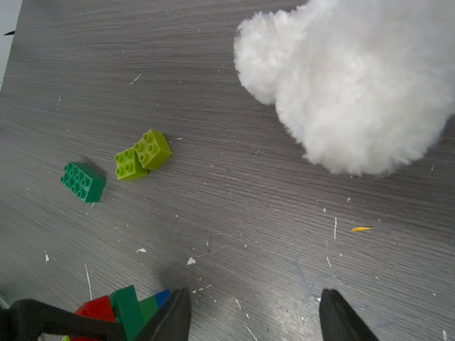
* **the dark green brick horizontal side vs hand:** Left
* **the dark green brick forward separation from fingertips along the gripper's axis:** 21 centimeters
